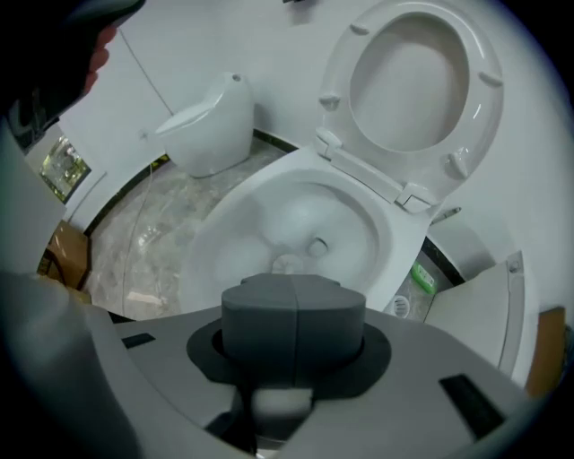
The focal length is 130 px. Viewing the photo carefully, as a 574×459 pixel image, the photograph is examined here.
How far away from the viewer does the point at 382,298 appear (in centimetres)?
17.0

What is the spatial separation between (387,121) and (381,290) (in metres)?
0.343

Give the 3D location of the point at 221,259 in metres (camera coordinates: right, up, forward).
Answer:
(-0.133, -0.055, 0.249)

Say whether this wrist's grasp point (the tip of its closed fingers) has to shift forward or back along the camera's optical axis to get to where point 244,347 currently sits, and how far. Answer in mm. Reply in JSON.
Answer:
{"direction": "back", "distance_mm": 57}

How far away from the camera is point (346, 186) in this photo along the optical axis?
11.72 inches

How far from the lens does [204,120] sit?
53.8 centimetres

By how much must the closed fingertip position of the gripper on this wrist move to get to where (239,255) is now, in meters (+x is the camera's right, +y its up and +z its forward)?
(-0.100, 0.000, 0.173)

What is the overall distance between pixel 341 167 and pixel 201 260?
356mm

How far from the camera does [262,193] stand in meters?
0.286

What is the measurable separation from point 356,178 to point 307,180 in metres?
0.118

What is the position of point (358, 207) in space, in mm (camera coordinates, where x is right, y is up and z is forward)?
(175, 60, 316)

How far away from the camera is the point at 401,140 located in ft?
0.676

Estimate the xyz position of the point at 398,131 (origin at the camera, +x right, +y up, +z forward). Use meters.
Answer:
(0.236, 0.215, 0.203)

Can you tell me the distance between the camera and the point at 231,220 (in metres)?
0.257

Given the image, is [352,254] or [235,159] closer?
[352,254]

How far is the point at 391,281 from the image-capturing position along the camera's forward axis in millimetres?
181

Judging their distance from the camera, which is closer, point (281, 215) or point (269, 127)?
point (281, 215)

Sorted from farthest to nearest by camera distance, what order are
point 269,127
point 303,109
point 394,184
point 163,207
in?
1. point 269,127
2. point 163,207
3. point 303,109
4. point 394,184

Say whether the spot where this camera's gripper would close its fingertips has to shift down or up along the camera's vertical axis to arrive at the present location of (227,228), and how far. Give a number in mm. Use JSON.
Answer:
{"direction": "up", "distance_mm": 60}

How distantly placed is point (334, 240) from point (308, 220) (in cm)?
11.2

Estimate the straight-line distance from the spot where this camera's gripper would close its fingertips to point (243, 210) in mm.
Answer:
208

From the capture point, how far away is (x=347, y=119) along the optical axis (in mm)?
227

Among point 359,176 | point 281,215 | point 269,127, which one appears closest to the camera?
point 359,176

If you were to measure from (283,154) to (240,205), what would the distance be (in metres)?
0.921

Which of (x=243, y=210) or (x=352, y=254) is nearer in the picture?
(x=243, y=210)

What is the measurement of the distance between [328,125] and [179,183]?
1.115 m

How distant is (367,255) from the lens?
1.016 feet
